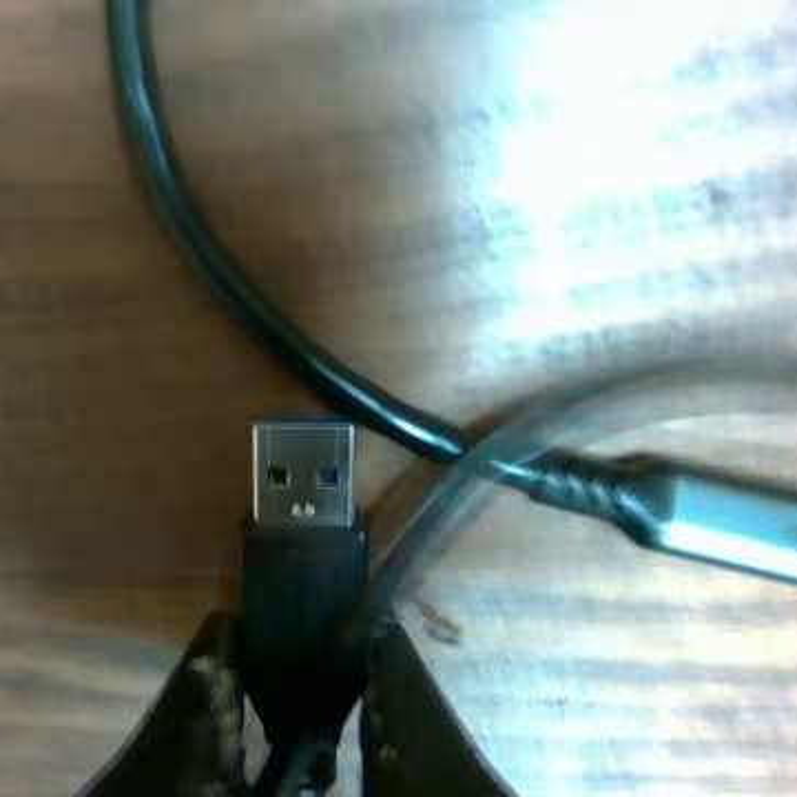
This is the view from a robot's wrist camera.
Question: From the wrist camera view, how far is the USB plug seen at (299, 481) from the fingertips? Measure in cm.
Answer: 2.6 centimeters.

